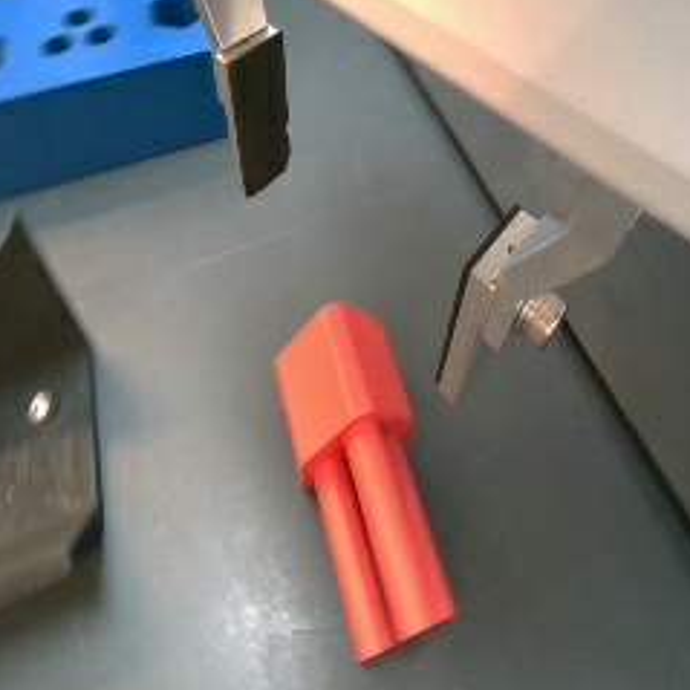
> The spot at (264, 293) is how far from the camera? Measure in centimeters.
26.2 cm
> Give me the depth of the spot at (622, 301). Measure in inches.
9.1 in
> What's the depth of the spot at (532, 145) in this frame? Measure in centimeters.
27.5 cm
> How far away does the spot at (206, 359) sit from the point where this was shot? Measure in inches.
9.5 in
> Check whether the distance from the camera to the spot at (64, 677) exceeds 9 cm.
yes
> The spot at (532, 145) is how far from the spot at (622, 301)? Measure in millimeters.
90 mm
